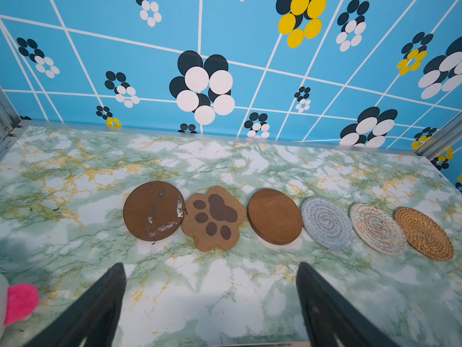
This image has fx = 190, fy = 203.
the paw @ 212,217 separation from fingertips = 28.2 cm
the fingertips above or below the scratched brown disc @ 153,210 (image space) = below
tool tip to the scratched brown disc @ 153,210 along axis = 22.5 cm
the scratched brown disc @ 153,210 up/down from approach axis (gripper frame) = down 15.0 cm
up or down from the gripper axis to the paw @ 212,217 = down
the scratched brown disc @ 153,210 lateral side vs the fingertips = left
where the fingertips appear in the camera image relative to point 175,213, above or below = below
